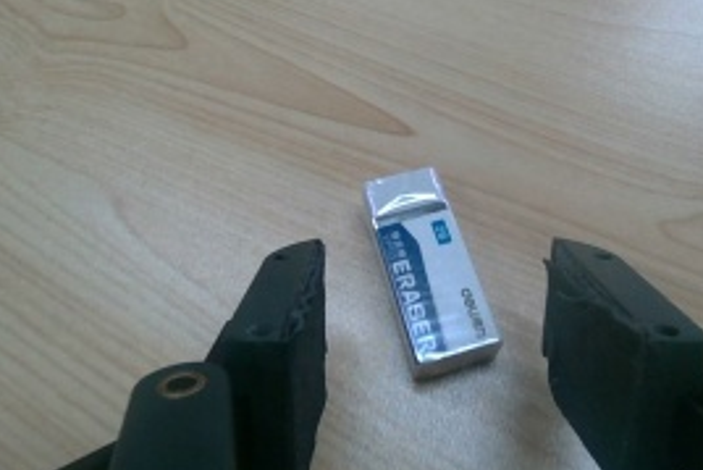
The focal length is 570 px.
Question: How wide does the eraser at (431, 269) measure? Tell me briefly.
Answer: The estimated width of the eraser at (431, 269) is 0.7 inches.

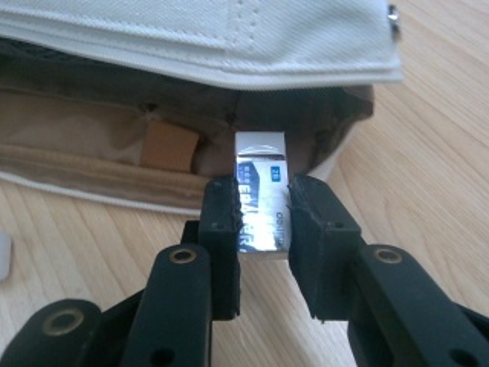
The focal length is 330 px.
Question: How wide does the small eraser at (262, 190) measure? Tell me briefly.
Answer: The estimated width of the small eraser at (262, 190) is 0.5 inches.

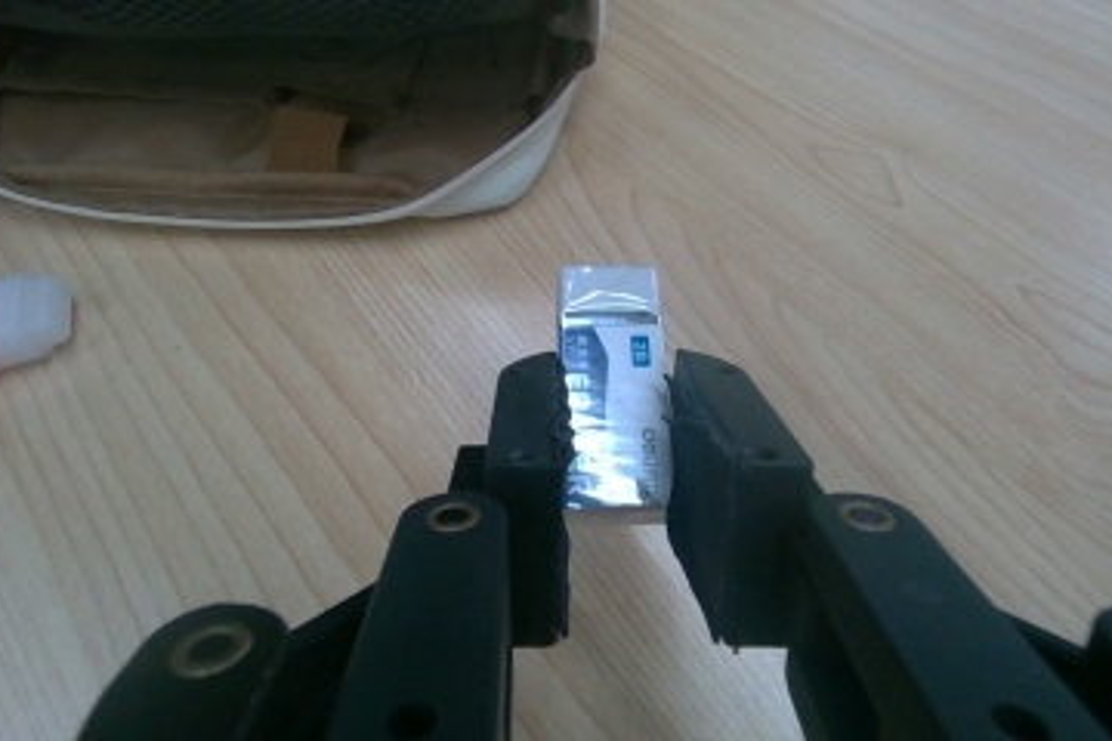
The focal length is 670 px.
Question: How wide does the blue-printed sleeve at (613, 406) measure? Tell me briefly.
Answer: The estimated width of the blue-printed sleeve at (613, 406) is 0.5 inches.

